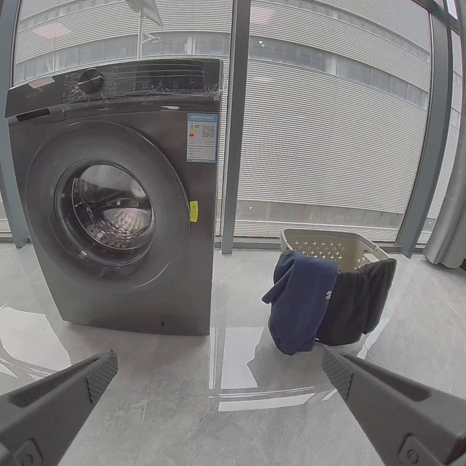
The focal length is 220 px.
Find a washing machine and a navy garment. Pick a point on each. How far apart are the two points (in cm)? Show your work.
Washing machine: pixel (116, 145), depth: about 43.6 cm
Navy garment: pixel (297, 297), depth: about 60.5 cm
Gap in the image plane: about 59.4 cm
Depth gap = 60.5 - 43.6 = 16.9 cm
Straight-line distance = sqrt(gap in the image plane^2 + depth gap^2) = sqrt(59.4^2 + 16.9^2) = 61.8 cm
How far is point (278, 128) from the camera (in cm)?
115.1
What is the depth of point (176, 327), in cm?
73.0
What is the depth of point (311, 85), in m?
1.029
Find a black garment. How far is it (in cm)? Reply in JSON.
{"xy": [359, 295], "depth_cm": 60.9}
